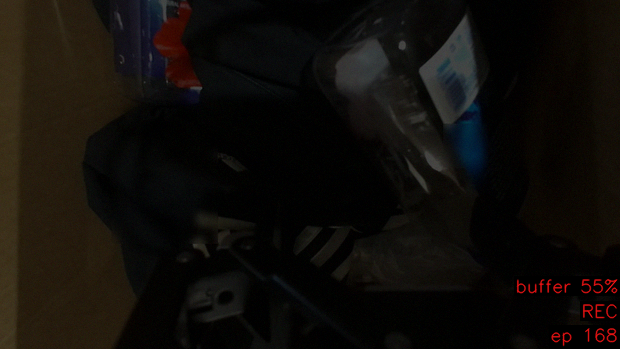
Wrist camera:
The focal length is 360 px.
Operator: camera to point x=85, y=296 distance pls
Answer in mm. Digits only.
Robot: 304
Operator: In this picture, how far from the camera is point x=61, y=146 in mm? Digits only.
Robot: 286
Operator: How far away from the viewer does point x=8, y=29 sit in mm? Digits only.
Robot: 253
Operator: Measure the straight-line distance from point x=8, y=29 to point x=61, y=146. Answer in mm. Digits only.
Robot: 88
